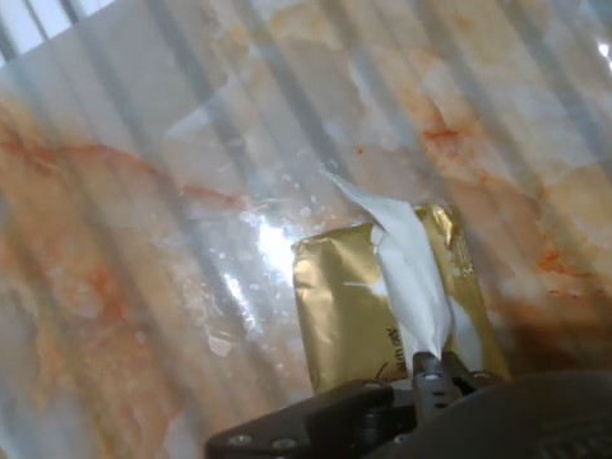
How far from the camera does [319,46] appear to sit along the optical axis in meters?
0.34

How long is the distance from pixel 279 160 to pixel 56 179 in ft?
0.42

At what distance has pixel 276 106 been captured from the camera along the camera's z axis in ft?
1.10

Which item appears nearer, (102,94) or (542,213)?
(542,213)

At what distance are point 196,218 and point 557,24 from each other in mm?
235

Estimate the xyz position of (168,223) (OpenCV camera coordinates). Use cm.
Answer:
(-7.8, -0.3, 33.4)

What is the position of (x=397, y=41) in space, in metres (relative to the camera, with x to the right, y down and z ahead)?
(0.053, -0.109, 0.334)

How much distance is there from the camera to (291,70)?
0.34 metres

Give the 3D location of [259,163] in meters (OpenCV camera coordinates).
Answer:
(-0.027, -0.038, 0.334)

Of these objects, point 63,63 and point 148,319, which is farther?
point 63,63

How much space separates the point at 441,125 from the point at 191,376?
0.653 ft

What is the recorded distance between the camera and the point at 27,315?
0.34 metres

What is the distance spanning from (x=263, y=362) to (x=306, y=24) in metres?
0.20

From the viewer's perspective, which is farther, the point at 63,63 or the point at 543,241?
the point at 63,63

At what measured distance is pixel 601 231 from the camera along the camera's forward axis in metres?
0.31

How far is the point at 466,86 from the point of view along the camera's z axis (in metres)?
0.33

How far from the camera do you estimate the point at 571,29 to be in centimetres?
32.5

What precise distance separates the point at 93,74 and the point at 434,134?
20.2cm

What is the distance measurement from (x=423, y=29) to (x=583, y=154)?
11.5 centimetres

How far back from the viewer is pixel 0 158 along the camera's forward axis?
13.70 inches

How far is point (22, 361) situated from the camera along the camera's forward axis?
0.33m
